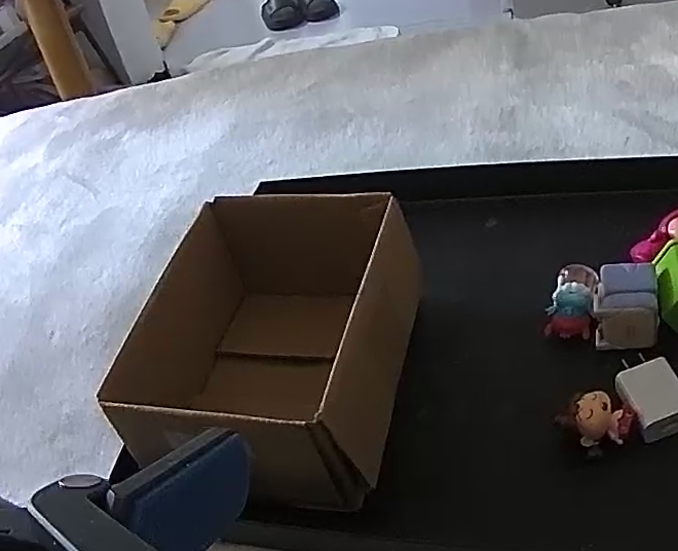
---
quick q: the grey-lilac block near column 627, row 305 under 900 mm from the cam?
Yep
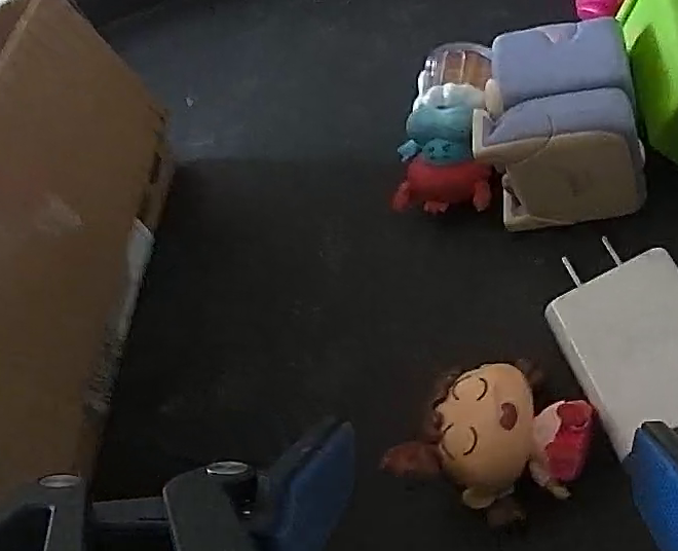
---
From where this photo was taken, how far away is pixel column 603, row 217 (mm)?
198
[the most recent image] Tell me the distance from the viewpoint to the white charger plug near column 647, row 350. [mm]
160
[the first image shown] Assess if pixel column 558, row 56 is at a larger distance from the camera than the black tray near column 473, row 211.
Yep
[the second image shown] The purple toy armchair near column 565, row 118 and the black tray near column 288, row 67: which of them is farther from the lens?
black tray
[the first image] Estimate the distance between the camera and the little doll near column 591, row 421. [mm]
403
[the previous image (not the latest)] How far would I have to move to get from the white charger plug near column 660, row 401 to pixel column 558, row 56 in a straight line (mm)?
491
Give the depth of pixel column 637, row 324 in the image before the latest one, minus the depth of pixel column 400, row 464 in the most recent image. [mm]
278
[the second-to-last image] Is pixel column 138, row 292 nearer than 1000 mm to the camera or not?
Yep
